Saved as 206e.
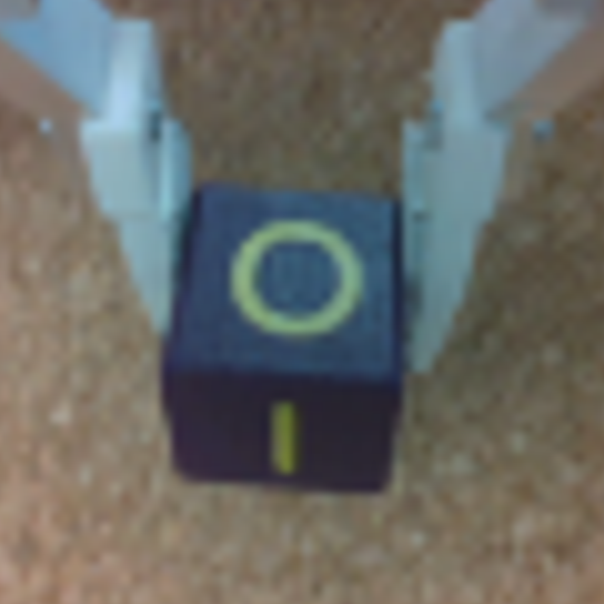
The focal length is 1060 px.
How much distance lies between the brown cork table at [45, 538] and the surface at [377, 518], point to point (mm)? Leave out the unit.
69
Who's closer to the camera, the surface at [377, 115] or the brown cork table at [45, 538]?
brown cork table at [45, 538]
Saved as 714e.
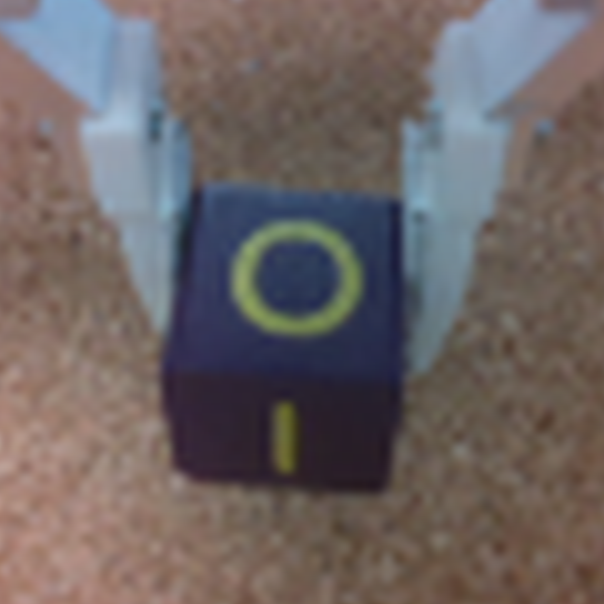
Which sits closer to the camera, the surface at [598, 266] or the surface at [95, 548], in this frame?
surface at [95, 548]
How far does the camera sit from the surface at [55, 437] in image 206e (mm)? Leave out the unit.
228
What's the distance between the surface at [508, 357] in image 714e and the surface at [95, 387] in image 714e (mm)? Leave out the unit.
100
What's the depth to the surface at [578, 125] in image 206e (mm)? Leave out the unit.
256
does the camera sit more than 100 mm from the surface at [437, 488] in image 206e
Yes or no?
Yes.
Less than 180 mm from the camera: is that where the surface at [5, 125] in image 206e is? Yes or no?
No.
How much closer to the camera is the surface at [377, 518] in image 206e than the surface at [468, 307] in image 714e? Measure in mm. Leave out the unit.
45
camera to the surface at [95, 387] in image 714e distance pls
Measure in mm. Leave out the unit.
258
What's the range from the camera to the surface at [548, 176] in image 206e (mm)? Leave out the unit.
251
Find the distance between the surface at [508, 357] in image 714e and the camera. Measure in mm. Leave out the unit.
256
